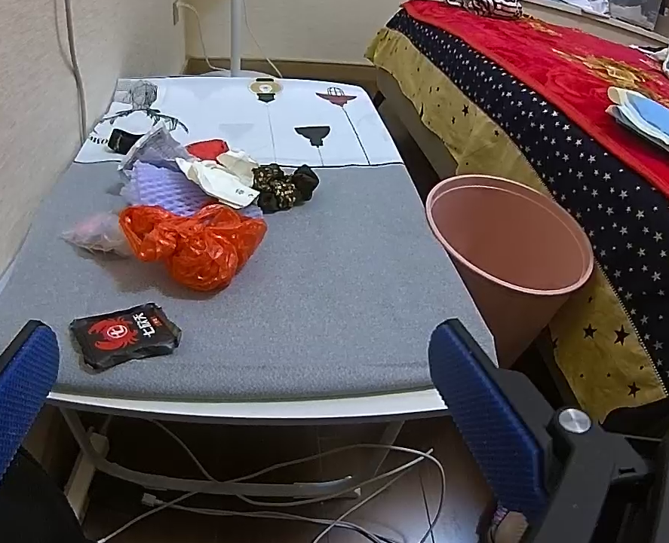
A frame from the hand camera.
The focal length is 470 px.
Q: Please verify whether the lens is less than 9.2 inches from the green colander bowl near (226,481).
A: I can't tell, because I don't see any green colander bowl.
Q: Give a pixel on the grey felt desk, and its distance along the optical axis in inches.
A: (321,297), 17.4 inches
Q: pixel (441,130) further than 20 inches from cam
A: yes
